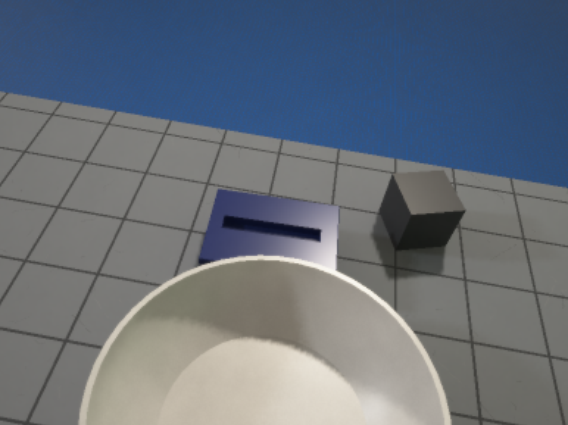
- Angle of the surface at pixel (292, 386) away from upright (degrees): 90
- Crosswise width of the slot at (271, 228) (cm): 1
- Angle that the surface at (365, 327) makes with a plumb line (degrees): 30
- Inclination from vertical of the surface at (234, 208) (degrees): 89
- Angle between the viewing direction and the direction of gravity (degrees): 42
